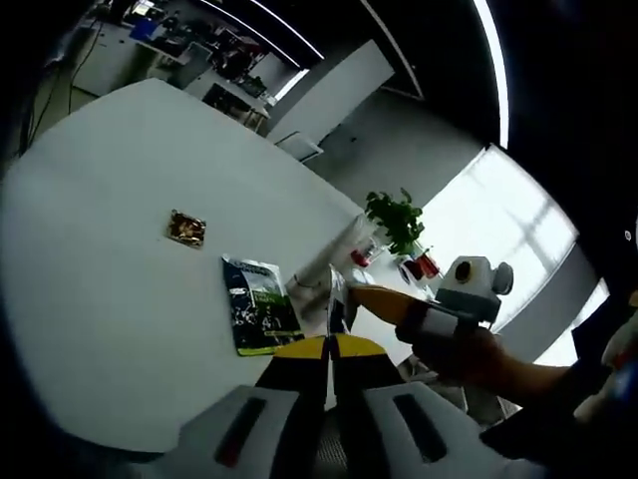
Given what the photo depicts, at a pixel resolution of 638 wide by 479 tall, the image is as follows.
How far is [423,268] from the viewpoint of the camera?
5.239 feet

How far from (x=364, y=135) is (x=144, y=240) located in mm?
3640

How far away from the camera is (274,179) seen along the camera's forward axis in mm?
715

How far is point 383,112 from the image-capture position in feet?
10.35

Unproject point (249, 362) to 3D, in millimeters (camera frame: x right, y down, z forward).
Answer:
(-89, 149, 212)

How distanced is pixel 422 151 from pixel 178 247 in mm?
3151

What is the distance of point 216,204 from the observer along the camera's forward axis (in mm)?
376

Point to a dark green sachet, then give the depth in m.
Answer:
(259, 306), 0.285 m

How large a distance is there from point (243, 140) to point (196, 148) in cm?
36.6

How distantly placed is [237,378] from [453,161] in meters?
3.10

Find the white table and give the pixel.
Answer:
(100, 250)

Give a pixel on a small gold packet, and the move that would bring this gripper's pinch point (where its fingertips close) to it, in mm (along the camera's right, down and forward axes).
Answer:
(186, 227), offset (-210, -69, 155)

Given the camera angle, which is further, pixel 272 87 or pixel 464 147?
pixel 272 87

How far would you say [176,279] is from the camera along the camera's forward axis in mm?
212

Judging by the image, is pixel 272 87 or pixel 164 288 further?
pixel 272 87

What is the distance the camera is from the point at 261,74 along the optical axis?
407.2cm

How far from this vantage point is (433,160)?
8.232 ft

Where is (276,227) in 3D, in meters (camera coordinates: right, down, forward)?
(-0.112, -0.028, 0.496)

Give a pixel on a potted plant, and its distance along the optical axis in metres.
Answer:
(397, 216), 1.025 metres

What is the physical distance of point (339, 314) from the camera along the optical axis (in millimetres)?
139

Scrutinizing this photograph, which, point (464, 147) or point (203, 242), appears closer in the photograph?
point (203, 242)
